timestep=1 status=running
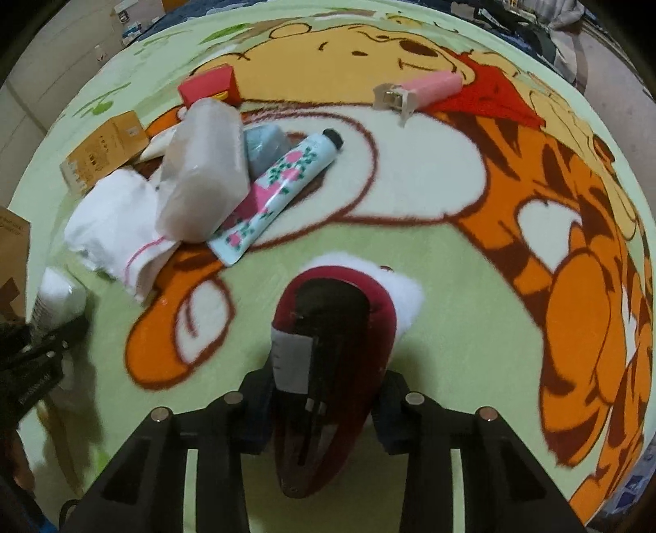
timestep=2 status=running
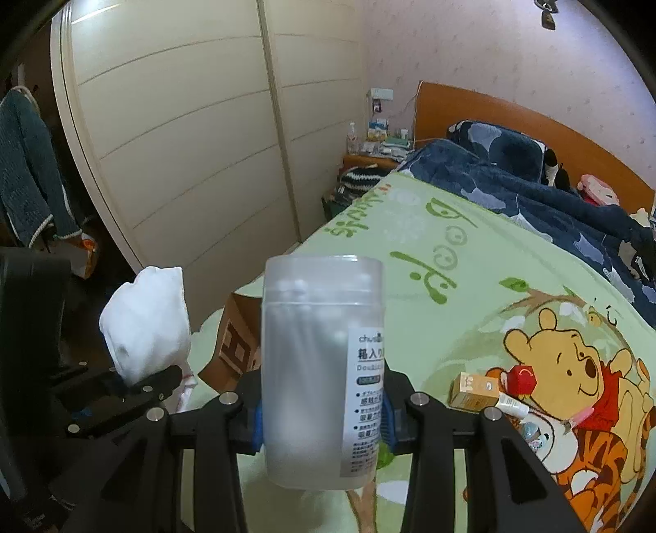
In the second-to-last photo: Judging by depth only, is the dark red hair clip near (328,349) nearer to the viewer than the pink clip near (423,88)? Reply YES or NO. YES
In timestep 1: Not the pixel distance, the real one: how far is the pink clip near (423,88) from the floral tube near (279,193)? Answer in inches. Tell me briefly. Around 5.9 inches, point to point.
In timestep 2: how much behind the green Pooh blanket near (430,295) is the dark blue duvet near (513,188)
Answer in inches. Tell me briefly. by 14.2 inches
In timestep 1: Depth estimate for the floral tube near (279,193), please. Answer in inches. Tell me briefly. 5.5 inches or so.
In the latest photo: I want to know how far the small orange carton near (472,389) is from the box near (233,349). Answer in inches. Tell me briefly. About 15.4 inches.
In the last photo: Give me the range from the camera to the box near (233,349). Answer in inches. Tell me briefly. Somewhere near 14.2 inches.
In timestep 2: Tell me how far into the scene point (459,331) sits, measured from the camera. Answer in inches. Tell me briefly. The depth is 18.5 inches.
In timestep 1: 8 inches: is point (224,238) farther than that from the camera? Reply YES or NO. NO
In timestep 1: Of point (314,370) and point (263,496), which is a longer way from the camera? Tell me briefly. point (263,496)
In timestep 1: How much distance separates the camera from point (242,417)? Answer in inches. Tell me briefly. Its depth is about 2.7 inches.
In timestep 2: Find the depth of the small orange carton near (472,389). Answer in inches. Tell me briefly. The camera is 13.4 inches from the small orange carton near (472,389).
